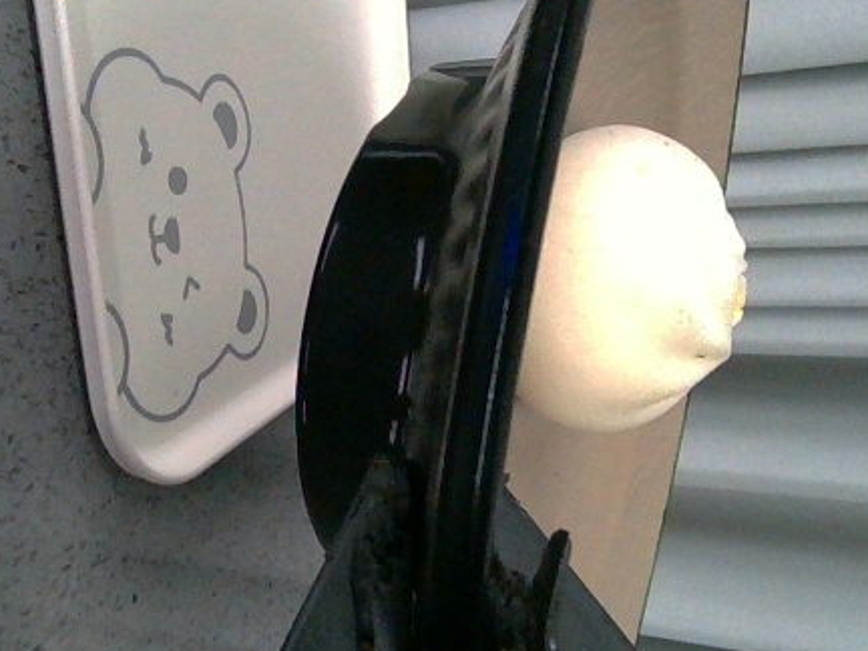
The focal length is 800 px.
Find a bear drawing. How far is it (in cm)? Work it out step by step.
Pixel: (187, 302)
Opposite edges: (161, 71), (196, 395)
Size in pixels = √((196 - 161)² + (395 - 71)²) = 326 px
Real size ≈ 10.3 cm
Depth = focal length · real size / size in pixels = 800 · 10.3 / 326 = 25.3 cm
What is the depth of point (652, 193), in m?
0.132
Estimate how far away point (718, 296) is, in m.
0.134
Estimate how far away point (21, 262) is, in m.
0.197
